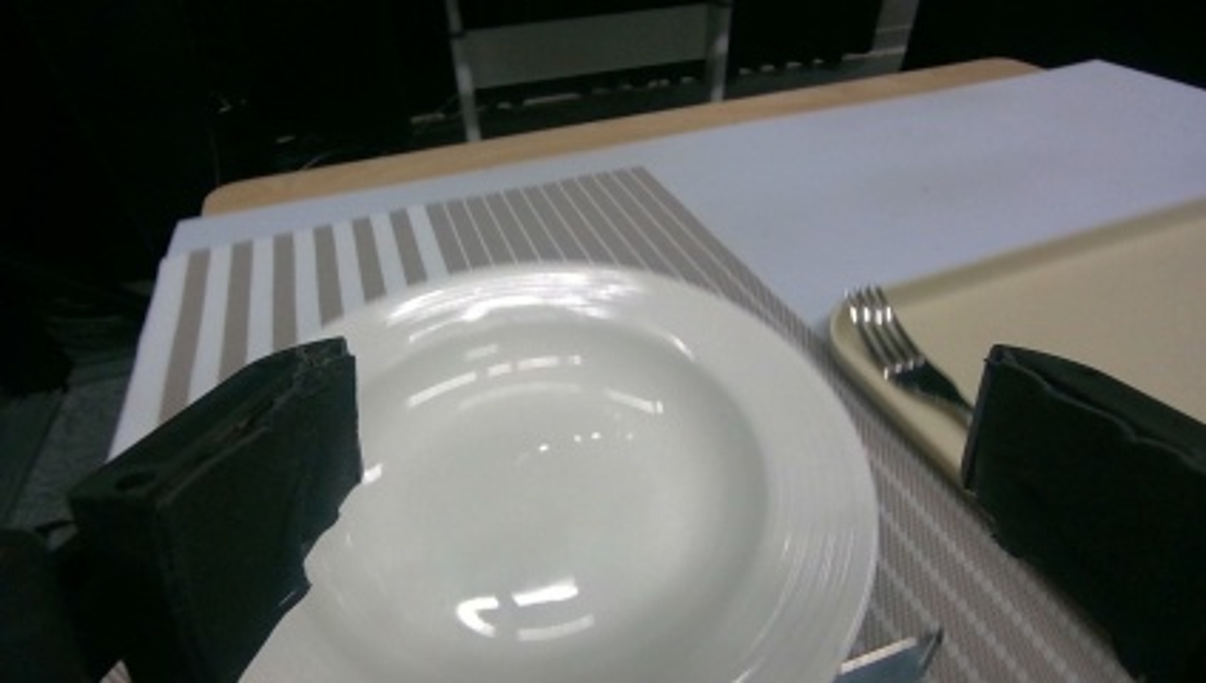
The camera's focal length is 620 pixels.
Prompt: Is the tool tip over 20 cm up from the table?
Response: No

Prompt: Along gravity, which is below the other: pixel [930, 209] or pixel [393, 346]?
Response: Pixel [930, 209]

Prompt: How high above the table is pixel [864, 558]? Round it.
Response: 4 cm

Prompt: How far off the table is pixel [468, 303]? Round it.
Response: 3 cm

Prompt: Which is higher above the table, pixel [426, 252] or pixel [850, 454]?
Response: Pixel [850, 454]

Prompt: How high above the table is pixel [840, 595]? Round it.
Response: 4 cm

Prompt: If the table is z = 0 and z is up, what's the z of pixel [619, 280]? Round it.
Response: 4 cm

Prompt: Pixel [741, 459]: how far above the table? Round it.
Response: 2 cm

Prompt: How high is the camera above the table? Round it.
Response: 19 cm

